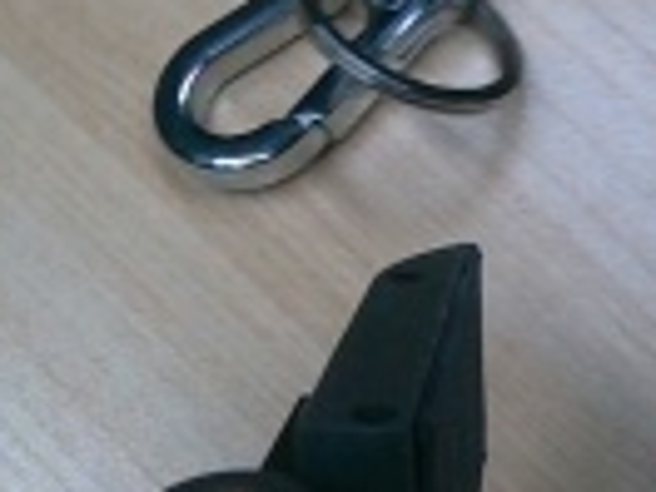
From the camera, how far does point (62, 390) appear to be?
13.4cm

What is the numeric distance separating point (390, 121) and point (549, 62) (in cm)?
2.2

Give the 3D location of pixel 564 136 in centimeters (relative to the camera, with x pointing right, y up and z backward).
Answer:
(2.9, 1.4, -13.3)

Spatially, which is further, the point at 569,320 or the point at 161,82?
the point at 161,82

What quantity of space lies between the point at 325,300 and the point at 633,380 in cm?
3.8

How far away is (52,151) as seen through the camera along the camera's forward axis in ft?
0.49

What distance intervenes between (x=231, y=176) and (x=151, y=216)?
0.01 metres

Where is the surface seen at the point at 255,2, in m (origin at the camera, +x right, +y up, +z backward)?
(-0.008, 0.032, -0.149)

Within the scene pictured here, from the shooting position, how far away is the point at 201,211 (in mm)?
140

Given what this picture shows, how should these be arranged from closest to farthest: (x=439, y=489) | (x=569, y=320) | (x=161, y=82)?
1. (x=439, y=489)
2. (x=569, y=320)
3. (x=161, y=82)

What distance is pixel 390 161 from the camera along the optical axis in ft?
0.45

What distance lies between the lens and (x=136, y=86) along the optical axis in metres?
0.15

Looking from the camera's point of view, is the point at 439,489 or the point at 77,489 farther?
the point at 77,489

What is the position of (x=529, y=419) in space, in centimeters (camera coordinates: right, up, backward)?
(2.2, -2.0, -11.9)

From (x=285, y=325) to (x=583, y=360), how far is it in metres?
0.04

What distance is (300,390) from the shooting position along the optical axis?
127mm

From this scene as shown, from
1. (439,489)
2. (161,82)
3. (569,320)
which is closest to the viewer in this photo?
(439,489)

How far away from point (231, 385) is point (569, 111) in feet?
0.17

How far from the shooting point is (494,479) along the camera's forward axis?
0.12 meters

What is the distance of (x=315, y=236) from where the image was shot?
5.33 inches

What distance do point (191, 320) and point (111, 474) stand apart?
1.9 centimetres

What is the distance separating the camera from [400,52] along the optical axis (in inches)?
5.53
